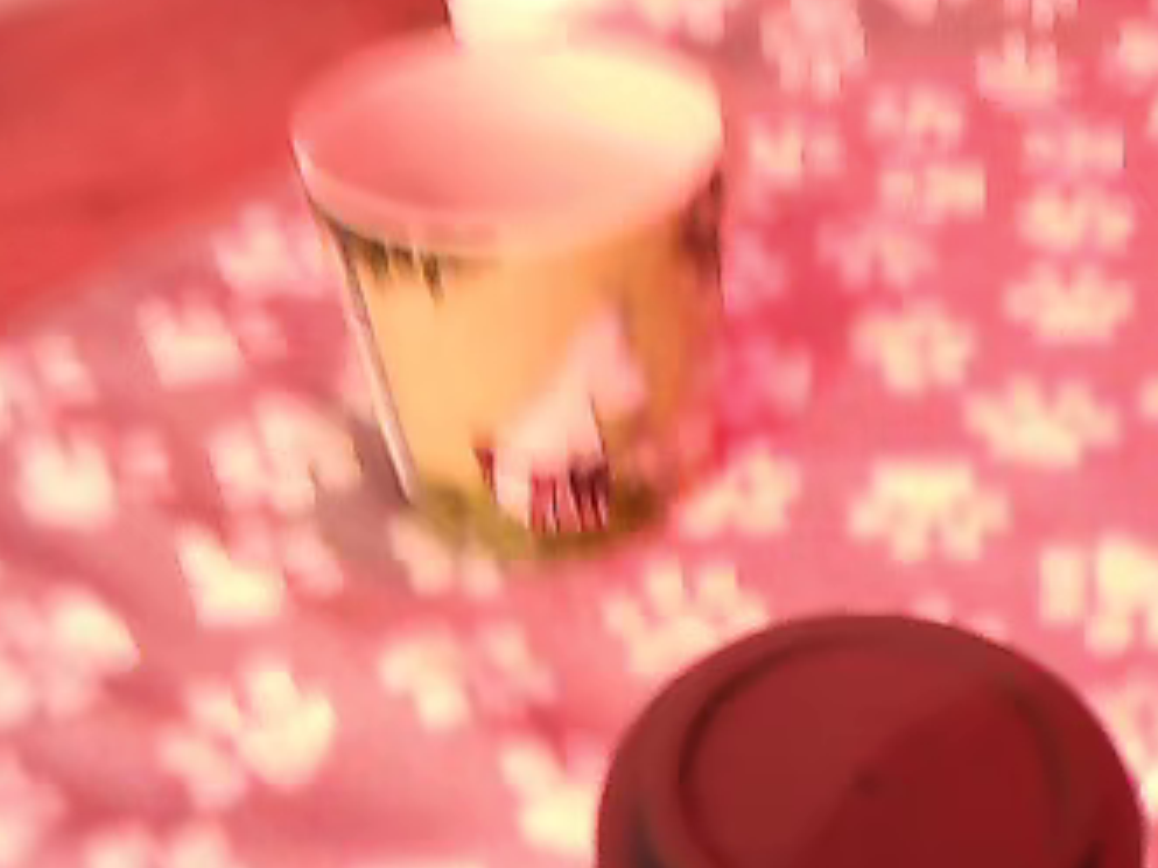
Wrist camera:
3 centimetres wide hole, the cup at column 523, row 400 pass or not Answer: No
